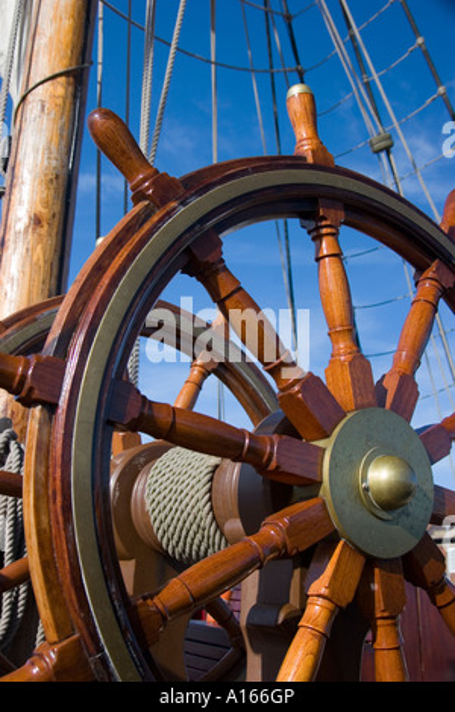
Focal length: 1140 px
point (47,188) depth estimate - 316.1cm
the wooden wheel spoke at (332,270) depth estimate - 211.1cm
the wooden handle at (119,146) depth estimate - 192.5cm
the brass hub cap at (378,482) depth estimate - 191.1cm
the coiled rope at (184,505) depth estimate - 221.2cm
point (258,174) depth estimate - 199.7cm
